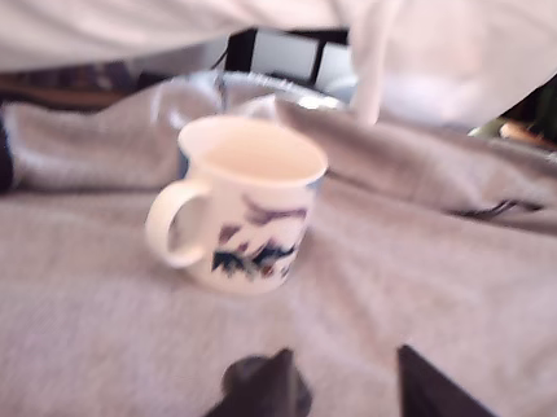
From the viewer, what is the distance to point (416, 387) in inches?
4.15

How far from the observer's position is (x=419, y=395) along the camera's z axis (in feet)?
0.335

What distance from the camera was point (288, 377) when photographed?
0.117 meters

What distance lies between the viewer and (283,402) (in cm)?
11.3

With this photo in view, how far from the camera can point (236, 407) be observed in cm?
10.1
